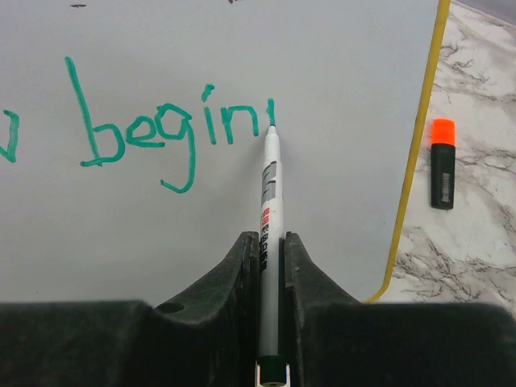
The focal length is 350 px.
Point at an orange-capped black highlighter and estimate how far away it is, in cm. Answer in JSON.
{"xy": [443, 166], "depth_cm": 38.8}
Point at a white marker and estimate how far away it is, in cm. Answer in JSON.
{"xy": [271, 193], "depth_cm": 15.8}
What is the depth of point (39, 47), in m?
0.149
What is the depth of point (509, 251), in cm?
38.5
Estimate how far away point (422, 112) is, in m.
0.212
